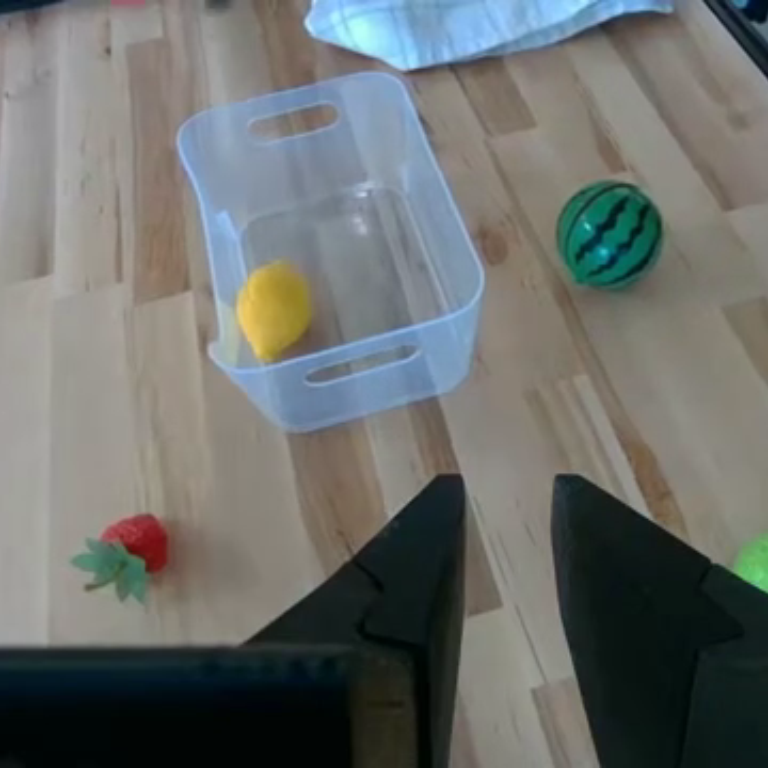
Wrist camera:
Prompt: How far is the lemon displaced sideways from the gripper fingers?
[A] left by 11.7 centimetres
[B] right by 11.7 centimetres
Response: [A] left by 11.7 centimetres

